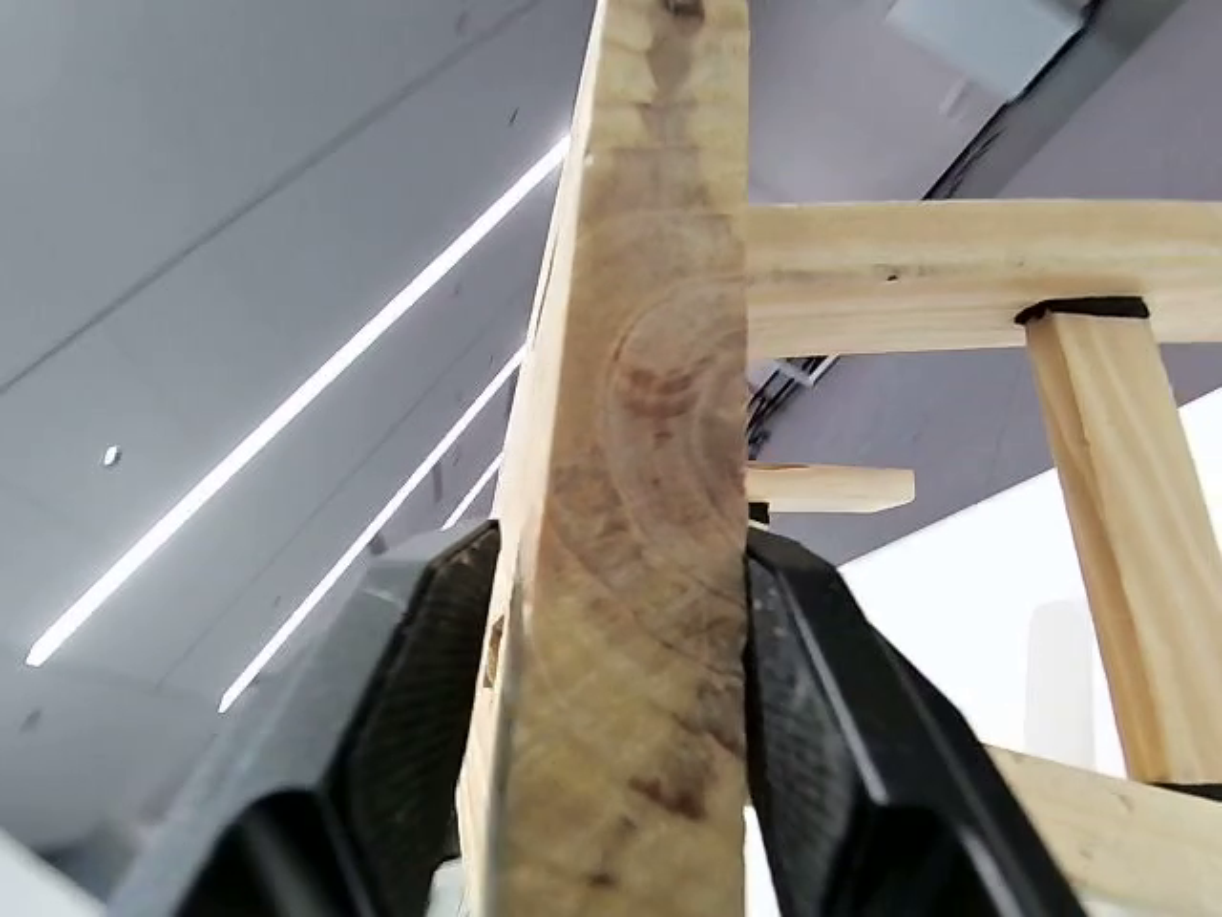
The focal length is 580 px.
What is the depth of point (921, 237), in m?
0.14
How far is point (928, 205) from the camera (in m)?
0.14
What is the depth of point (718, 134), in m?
0.11
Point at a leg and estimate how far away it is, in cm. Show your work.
Pixel: (1127, 554)
Edge pixels: (1085, 299), (1202, 780)
Size in pixels = sqrt((1202 - 1085)^2 + (780 - 299)^2) = 495 px
Physical size ≈ 11.2 cm
Depth = focal length * physical size / size in pixels = 580 * 11.2 / 495 = 13.1 cm
